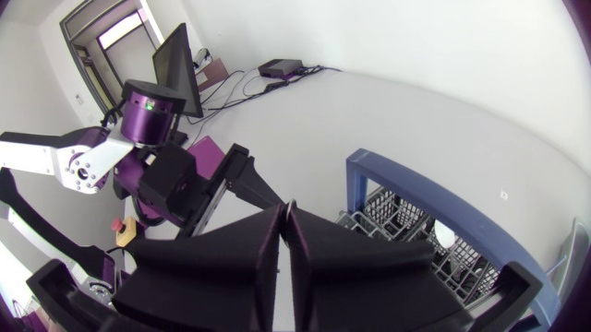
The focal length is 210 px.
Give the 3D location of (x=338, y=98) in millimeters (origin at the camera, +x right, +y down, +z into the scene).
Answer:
(162, -181, 632)

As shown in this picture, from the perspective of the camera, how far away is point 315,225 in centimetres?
7.0

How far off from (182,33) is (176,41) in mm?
57

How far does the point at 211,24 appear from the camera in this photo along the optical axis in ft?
5.013

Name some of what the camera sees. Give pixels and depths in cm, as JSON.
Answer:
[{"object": "spoon", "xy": [443, 234], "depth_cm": 13.8}]

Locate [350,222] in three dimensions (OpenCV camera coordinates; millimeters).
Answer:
(62, 66, 192)

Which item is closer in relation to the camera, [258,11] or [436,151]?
[436,151]

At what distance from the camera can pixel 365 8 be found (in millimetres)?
512

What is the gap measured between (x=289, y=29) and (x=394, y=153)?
0.783 metres

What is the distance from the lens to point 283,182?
444 mm

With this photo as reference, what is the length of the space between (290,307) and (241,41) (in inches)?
60.22

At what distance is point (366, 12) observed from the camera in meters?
0.520

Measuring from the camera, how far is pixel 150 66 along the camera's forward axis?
9.862 ft

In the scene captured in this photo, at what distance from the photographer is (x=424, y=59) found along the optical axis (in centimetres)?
47.1

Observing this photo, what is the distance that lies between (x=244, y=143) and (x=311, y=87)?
34.1 cm

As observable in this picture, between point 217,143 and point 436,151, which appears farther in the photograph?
point 217,143

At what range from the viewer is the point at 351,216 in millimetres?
193

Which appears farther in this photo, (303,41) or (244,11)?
(244,11)
